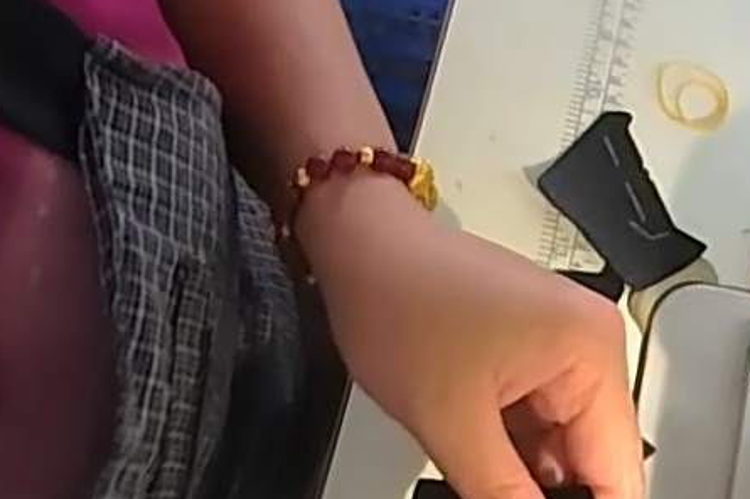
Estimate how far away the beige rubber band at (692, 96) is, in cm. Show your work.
Opposite edges: (656, 95), (729, 95)
Physical size ≈ 3.2 cm
Size in the image = 729 - 656 = 73 px
Focal length ≈ 970 px
Distance from the camera = focal length · physical size / size in the image = 970 · 3.2 / 73 = 42.5 cm
